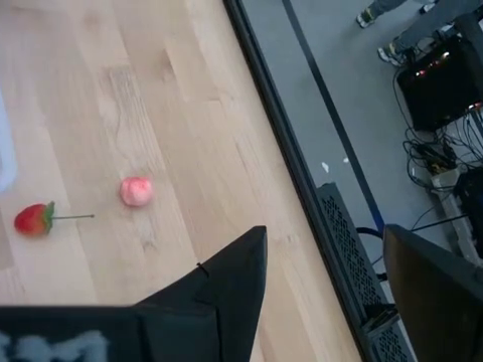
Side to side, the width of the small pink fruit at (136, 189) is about 29 mm.
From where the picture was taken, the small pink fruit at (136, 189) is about 308 mm away.
